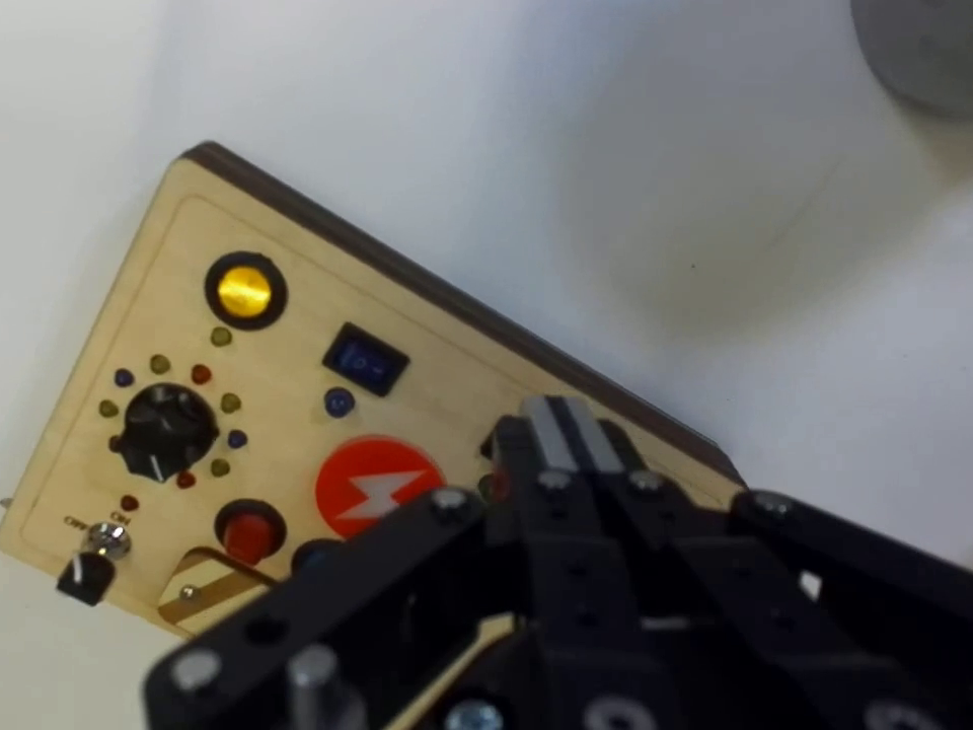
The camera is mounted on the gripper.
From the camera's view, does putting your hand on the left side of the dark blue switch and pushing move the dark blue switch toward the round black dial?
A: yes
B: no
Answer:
B
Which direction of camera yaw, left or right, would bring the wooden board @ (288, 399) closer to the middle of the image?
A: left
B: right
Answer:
A
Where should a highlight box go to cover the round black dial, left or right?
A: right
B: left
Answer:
B
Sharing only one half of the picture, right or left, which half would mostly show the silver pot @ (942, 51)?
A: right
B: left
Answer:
A
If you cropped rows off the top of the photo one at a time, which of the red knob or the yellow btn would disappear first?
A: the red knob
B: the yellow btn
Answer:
B
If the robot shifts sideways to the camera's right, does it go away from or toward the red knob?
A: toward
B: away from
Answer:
B
